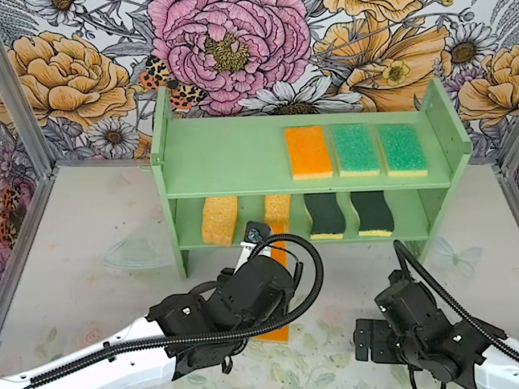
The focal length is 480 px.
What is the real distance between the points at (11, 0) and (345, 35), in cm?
67.9
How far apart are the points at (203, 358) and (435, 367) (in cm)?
29.8
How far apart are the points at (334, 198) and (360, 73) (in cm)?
31.7
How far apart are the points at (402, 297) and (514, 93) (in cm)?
75.4
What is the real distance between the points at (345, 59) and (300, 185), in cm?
39.5
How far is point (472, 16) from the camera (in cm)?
99.7
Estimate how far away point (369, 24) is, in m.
1.007
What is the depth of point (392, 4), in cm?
97.8
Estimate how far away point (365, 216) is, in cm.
95.2
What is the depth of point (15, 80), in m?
1.081
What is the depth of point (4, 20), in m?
0.993
